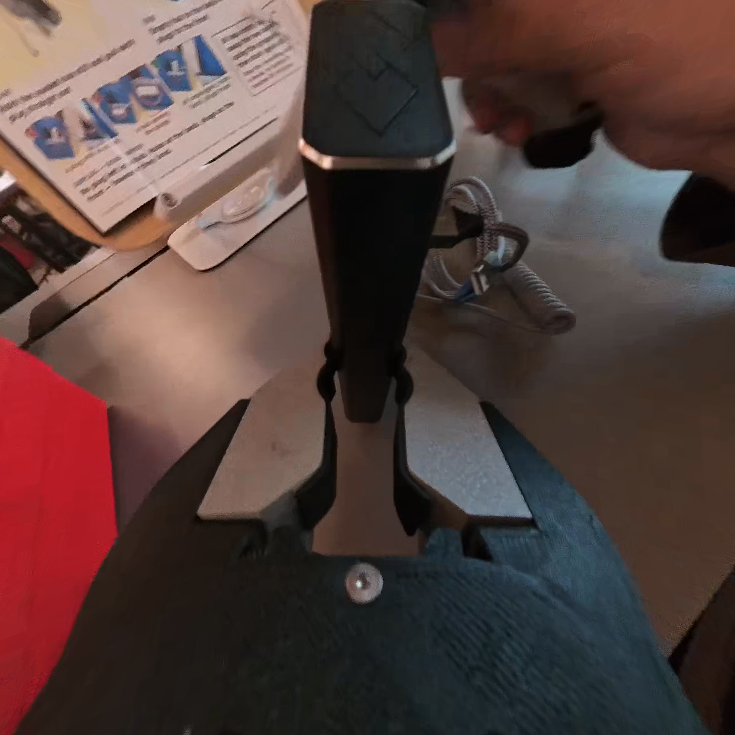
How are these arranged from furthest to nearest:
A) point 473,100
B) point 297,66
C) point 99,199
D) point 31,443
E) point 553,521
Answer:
point 297,66 → point 99,199 → point 31,443 → point 473,100 → point 553,521

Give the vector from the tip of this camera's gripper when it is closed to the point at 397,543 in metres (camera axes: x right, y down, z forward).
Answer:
(0.016, 0.105, 0.005)

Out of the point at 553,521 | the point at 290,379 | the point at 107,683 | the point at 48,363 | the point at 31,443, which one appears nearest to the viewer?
the point at 107,683

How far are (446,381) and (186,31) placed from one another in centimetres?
39.0

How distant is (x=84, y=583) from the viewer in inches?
6.44

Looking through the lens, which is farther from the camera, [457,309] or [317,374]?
[457,309]

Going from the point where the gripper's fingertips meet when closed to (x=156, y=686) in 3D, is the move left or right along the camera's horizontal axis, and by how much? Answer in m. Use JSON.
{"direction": "left", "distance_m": 0.027}

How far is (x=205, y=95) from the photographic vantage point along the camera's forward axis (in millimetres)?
282

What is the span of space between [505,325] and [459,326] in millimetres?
30

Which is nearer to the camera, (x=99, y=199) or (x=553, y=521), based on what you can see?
(x=553, y=521)

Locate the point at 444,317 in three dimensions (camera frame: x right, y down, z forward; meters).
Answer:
(0.056, -0.036, 0.227)

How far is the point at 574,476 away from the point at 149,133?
406 millimetres

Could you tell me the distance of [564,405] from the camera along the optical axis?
169 mm

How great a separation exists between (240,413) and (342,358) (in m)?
0.038

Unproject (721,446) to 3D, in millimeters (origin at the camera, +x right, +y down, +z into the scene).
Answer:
(160, 36, 140)

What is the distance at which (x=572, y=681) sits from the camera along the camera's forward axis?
4.0 centimetres

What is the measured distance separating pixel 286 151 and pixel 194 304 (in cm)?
25.6

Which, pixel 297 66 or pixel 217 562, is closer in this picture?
pixel 217 562

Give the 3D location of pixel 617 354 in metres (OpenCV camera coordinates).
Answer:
(0.142, -0.007, 0.175)

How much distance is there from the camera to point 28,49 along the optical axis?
0.768 feet

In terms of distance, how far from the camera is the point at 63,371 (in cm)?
34.5

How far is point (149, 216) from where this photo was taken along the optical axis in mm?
279

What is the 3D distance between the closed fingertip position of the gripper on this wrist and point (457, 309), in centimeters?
10.5

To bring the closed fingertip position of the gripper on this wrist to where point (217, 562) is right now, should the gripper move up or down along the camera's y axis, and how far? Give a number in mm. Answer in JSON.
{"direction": "down", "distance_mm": 50}

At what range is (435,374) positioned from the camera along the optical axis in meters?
0.105

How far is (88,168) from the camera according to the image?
10.08 inches

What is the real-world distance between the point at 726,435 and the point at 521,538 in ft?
0.515
